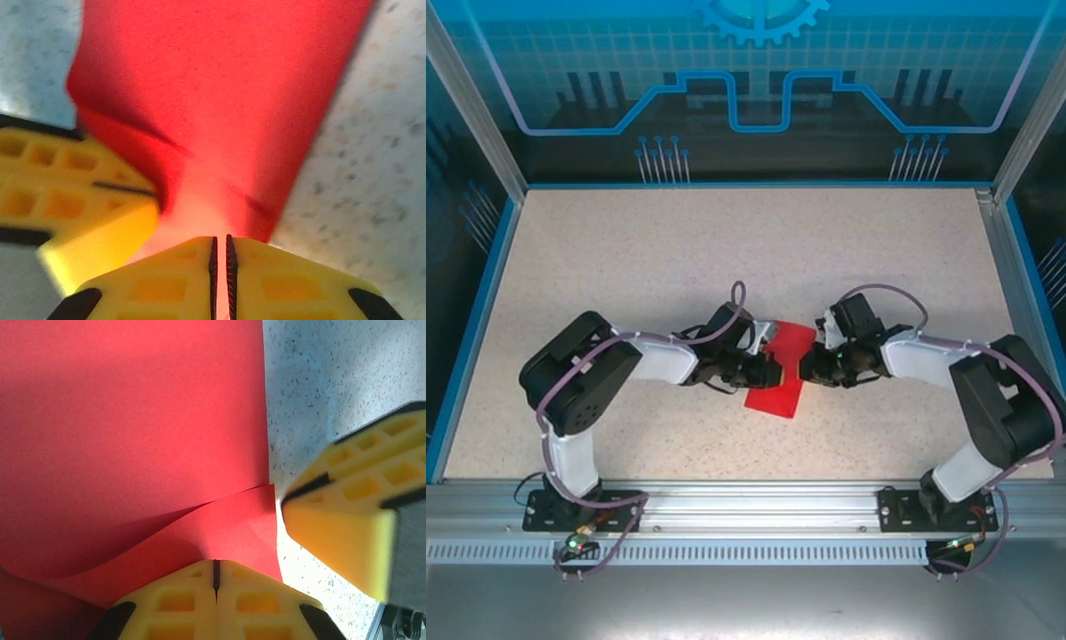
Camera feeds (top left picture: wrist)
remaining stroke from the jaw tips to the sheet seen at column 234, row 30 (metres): 0.023
